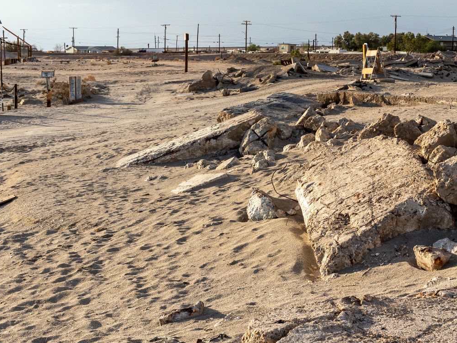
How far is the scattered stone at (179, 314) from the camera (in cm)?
557.4
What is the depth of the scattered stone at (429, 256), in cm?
575.0
